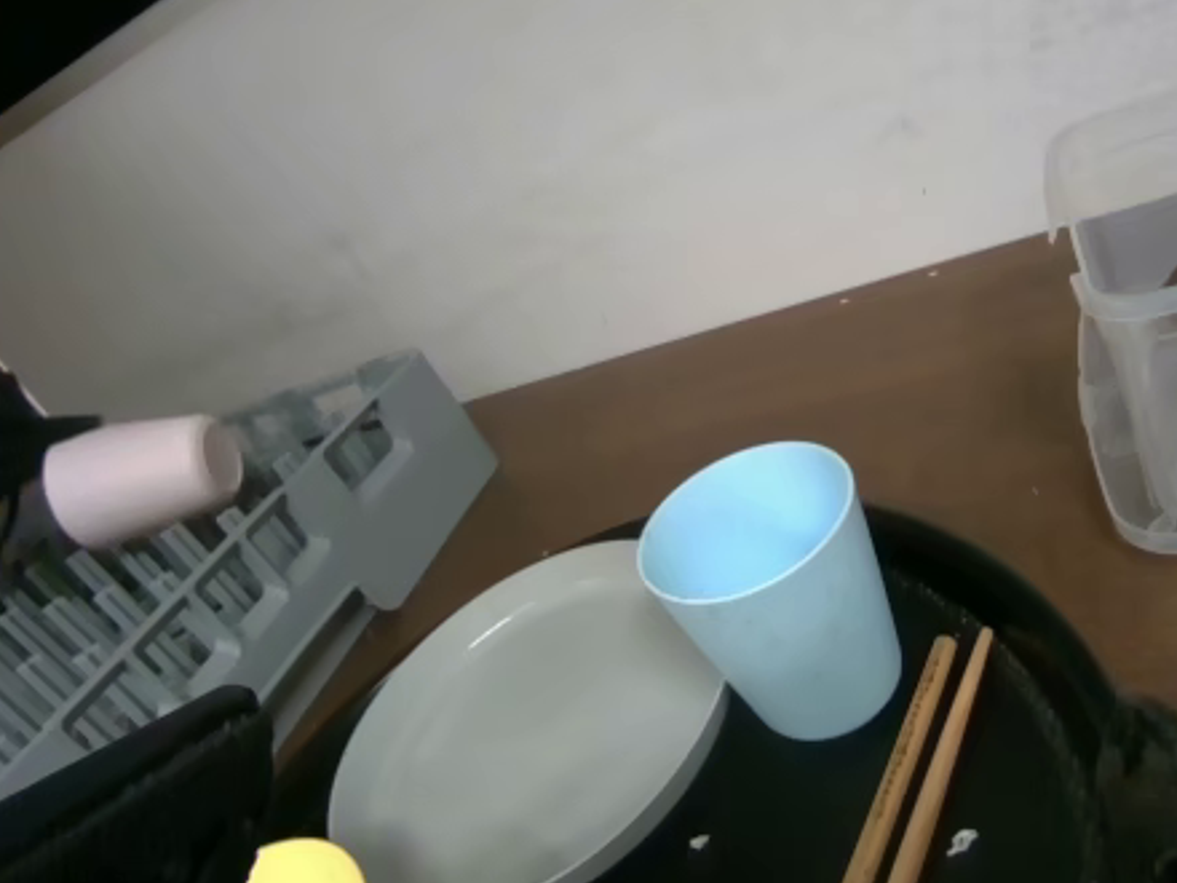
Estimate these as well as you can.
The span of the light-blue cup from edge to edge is 66 mm.
